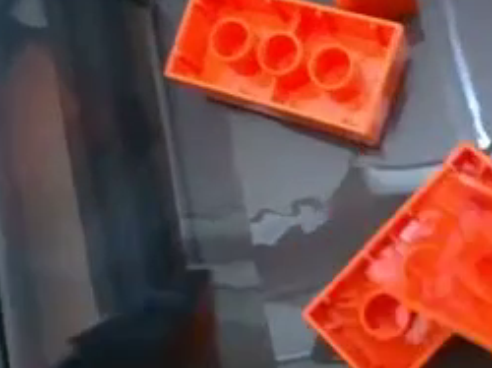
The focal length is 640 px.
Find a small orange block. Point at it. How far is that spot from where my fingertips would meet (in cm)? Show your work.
Where the fingertips would meet: at (365, 312), depth ≈ 11.0 cm
Small orange block: at (286, 56), depth ≈ 19.0 cm
Forward = object depth − fingertip depth = 19.0 − 11.0 = 8.0 cm
Right of the fingertips ≈ -1.6 cm
Down from the fingertips ≈ -6.2 cm
Straight-line distance = √(forward² + right² + down²) = √(8.0² + (-1.6)² + (-6.2)²) = 10.2 cm
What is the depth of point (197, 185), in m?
0.215
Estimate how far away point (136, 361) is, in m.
0.074
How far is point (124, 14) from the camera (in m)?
0.220
